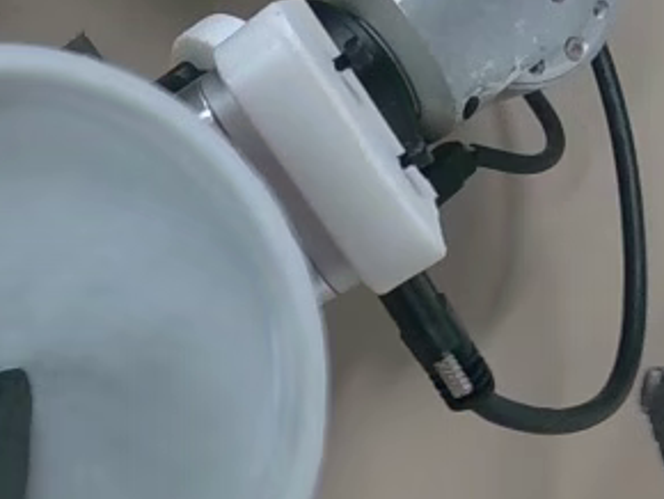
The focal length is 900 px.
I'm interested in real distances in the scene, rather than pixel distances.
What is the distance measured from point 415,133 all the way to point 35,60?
0.104m

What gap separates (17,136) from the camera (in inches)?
3.59

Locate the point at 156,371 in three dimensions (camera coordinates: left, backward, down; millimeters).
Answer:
(20, -101, 14)

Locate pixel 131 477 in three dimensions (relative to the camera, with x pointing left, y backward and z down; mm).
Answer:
(23, -99, 26)

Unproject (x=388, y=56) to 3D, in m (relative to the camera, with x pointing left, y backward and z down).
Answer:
(-0.010, -0.178, -0.037)

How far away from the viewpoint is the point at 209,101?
152 mm

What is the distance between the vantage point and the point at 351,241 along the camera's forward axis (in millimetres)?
161

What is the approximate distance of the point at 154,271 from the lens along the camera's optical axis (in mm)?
101

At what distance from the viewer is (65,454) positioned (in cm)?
9.7

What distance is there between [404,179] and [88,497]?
0.084 m

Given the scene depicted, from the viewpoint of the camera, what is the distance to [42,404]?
0.096 meters

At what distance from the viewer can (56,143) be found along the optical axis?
0.304 feet

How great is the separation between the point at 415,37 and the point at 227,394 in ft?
0.327

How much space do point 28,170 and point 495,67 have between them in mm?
119

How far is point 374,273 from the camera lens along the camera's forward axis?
164 mm

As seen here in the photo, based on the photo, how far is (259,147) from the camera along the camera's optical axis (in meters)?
0.155
